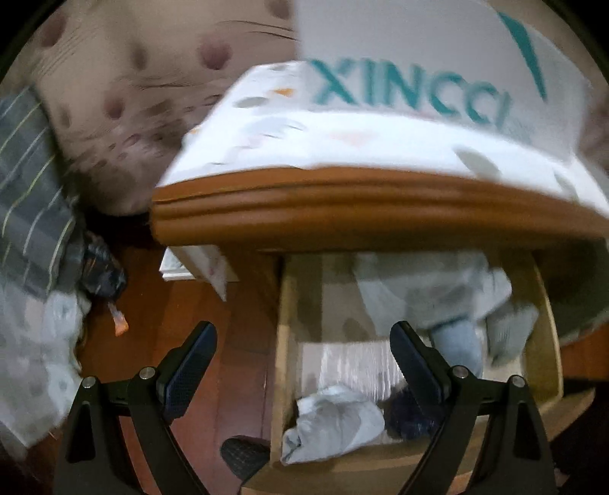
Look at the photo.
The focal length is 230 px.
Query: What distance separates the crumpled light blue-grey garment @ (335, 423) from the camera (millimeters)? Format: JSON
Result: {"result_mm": 171}
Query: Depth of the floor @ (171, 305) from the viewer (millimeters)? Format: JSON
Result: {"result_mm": 630}
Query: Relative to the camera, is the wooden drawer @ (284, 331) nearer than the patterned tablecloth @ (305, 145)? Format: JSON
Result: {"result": false}
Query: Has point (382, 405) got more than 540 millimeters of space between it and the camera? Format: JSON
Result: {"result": false}
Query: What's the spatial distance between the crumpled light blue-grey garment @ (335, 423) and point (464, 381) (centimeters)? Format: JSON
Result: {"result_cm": 15.6}
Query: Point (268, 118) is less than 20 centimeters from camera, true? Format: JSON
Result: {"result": true}
